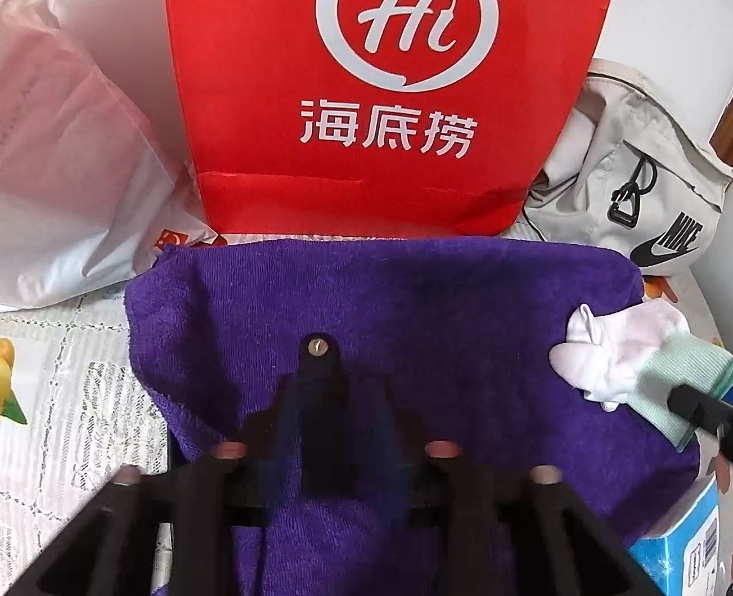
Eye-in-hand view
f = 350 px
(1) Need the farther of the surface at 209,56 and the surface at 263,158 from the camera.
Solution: the surface at 263,158
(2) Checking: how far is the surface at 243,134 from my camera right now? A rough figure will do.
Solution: approximately 16 cm
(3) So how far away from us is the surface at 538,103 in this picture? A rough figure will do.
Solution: approximately 16 cm
